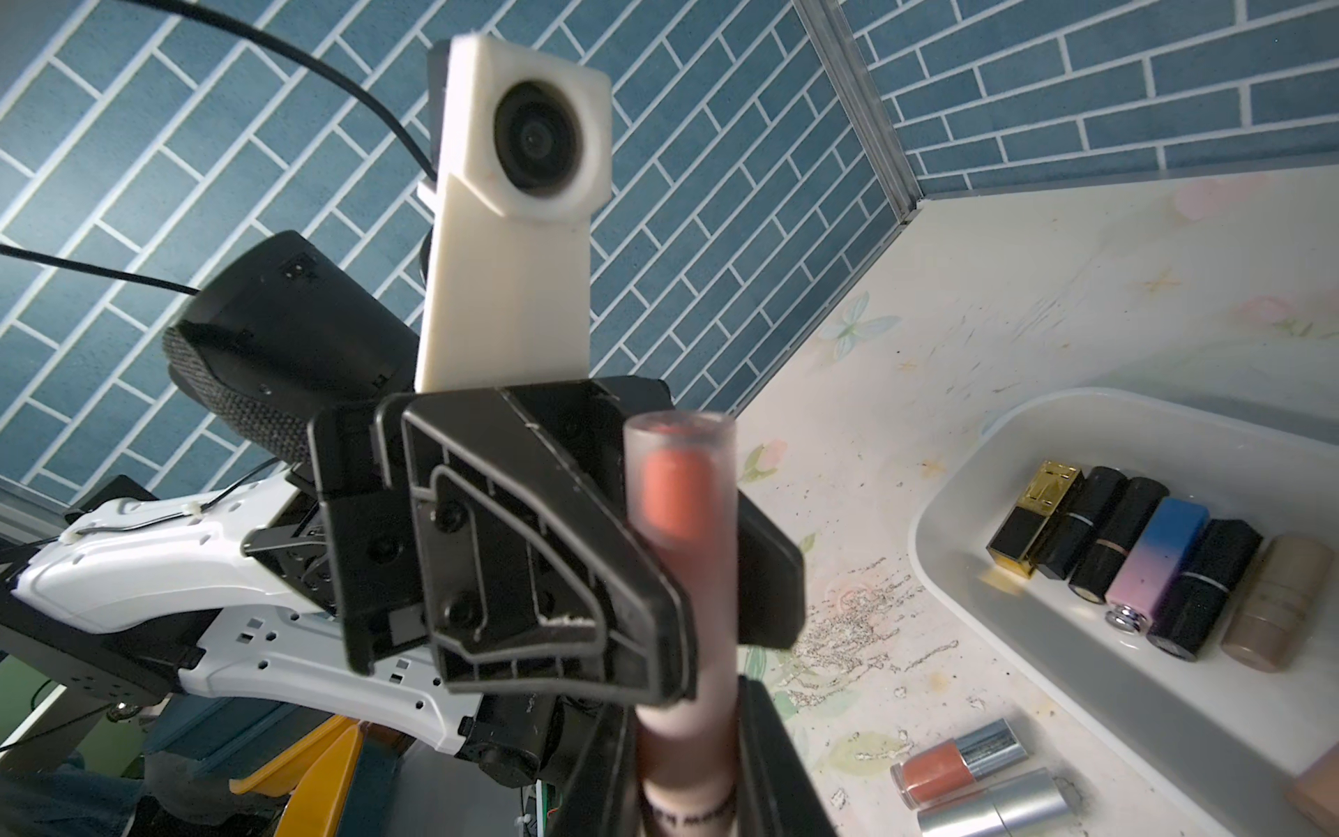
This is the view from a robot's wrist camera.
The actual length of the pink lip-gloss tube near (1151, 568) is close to 0.081 m.
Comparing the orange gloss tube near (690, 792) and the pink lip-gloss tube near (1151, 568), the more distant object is the pink lip-gloss tube.
